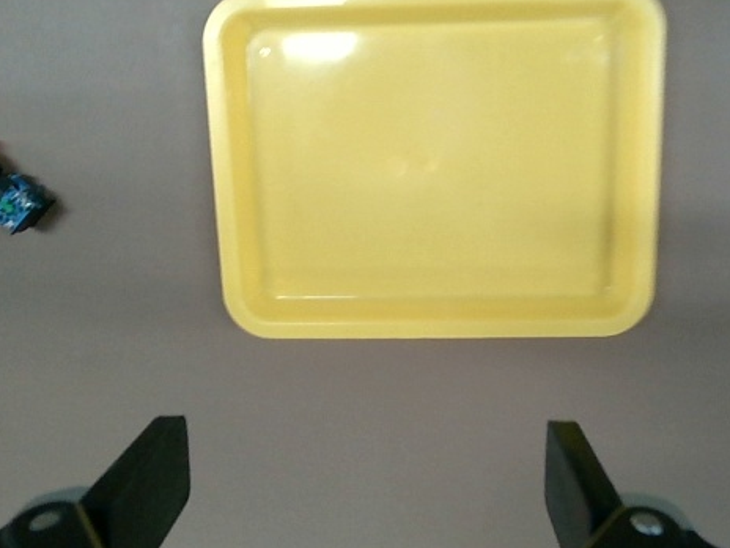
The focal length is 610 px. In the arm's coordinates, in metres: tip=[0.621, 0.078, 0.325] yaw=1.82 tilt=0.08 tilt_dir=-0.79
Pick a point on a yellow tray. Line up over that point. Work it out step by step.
Yellow tray: at (438, 150)
Where the gripper would land: (422, 222)
Gap right in the picture ≈ 0.013 m
Gap up in the picture ≈ 0.058 m
Picture right, in the arm's axes = (cos(yaw), sin(yaw)) = (cos(1.82), sin(1.82)) = (-0.247, 0.969)
Picture up, in the arm's axes = (-sin(yaw), cos(yaw)) = (-0.969, -0.247)
Move = gap right · picture right + gap up · picture up = 0.013 · (-0.247, 0.969) + 0.058 · (-0.969, -0.247) = (-0.059, -0.002) m
Goal = tip + move = (0.621, 0.078) + (-0.059, -0.002) = (0.562, 0.076) m
Distance to move = √((-0.059)² + (-0.002)²) = 0.059 m
Lined up before the move (within 0.02 m)? 0.059 ≥ 0.02, so no
